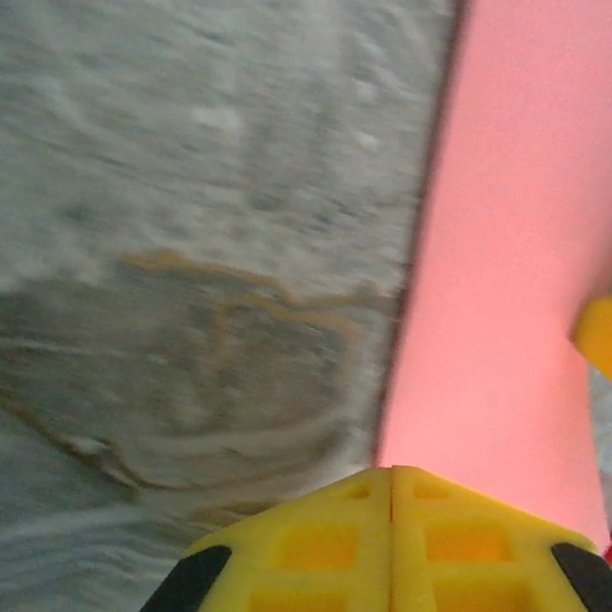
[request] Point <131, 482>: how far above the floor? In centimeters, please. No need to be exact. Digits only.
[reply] 0
